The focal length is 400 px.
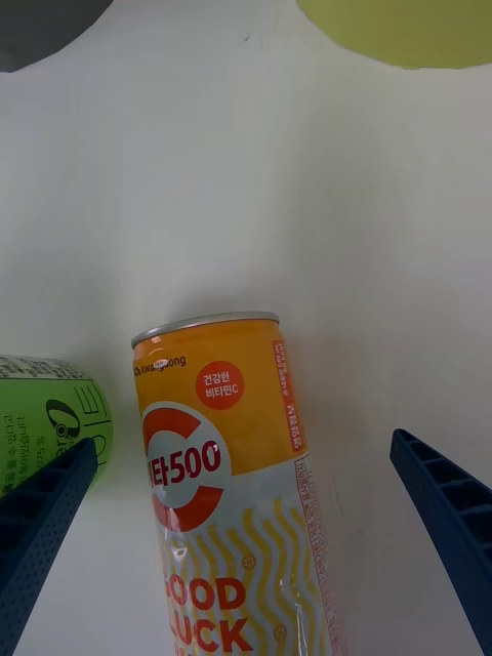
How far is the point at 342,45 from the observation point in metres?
0.176

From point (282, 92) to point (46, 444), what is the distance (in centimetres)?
17.2

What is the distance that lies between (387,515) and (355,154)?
14.5 cm

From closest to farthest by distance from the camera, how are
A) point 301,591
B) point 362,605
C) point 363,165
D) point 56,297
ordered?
point 301,591
point 362,605
point 363,165
point 56,297

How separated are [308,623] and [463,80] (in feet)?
0.671

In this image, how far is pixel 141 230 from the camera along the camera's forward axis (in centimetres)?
18.4

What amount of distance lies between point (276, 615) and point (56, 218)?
18.6 centimetres

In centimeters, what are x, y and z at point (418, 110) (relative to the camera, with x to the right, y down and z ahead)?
(7.3, -9.1, 16.6)

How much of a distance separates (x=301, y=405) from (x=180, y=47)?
179mm

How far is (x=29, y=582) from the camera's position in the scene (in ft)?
0.305

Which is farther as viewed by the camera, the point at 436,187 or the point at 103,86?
the point at 103,86

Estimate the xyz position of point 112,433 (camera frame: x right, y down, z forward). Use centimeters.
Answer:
(-5.5, 4.3, 16.6)

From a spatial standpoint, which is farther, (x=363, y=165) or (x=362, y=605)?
(x=363, y=165)

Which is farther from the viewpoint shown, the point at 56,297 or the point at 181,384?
the point at 56,297

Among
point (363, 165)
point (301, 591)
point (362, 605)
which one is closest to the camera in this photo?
point (301, 591)

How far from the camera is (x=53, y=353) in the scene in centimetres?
18.5

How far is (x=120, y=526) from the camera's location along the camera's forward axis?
0.168 metres

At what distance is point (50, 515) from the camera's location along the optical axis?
0.106 meters

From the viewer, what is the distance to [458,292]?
6.07 inches

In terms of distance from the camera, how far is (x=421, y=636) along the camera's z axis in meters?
0.142

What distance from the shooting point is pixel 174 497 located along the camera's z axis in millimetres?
114

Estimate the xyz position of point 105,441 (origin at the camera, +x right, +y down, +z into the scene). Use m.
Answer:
(-0.055, 0.044, 0.158)

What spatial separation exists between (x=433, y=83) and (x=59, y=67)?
0.182 meters
